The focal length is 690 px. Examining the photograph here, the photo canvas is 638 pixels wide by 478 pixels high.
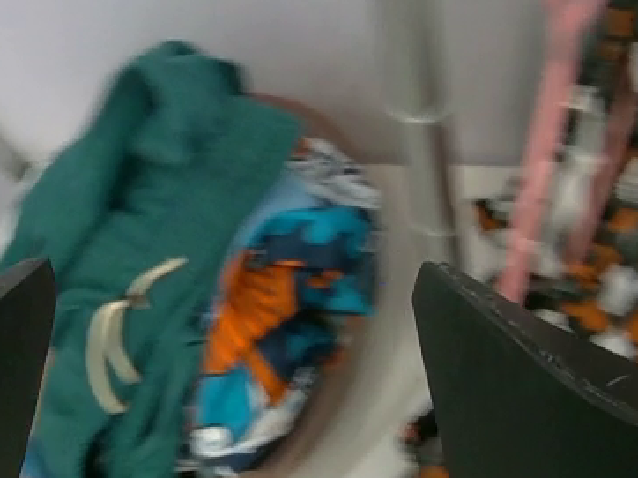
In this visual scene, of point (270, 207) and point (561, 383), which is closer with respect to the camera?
point (561, 383)

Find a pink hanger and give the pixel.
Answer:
(563, 62)

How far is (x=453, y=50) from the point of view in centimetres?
50.9

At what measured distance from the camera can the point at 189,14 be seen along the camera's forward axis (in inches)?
20.72

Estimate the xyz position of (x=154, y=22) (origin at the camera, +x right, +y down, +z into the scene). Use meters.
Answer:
(-0.135, -0.179, 0.539)

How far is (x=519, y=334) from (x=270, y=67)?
0.482 metres

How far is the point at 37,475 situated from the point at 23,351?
0.494m

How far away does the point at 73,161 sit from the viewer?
46.5 cm

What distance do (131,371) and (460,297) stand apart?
399 mm

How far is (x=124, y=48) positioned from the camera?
0.572 meters

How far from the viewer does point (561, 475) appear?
0.093m

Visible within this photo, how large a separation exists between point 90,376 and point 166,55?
247mm

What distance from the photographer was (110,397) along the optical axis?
48.1 centimetres

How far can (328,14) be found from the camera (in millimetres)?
502

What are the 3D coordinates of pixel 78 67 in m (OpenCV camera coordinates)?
(-0.224, -0.162, 0.607)

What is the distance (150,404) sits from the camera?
47.7 cm

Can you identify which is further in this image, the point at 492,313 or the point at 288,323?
the point at 288,323

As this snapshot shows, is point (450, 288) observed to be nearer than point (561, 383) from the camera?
No
